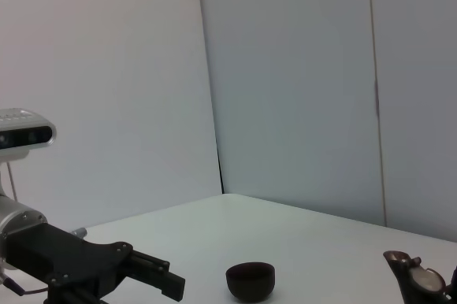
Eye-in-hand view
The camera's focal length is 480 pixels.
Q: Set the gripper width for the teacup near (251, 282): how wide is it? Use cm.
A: 4.8 cm.
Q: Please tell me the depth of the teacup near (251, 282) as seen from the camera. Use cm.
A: 46.9 cm.
